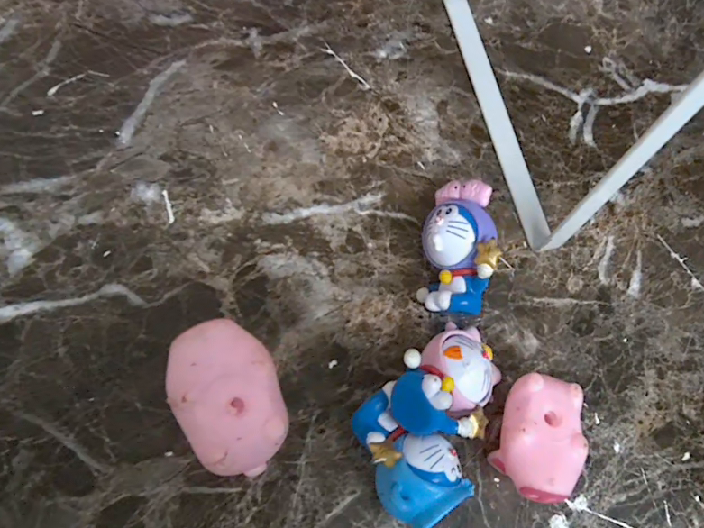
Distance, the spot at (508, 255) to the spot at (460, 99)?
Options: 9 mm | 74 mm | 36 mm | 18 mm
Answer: 74 mm
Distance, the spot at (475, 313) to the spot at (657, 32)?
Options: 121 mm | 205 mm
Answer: 205 mm
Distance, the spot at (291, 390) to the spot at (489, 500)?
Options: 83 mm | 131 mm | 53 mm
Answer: 83 mm
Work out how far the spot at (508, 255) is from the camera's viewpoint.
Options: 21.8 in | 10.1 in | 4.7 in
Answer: 10.1 in
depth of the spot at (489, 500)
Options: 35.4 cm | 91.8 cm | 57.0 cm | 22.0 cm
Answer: 22.0 cm
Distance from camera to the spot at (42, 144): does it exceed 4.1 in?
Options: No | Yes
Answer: Yes
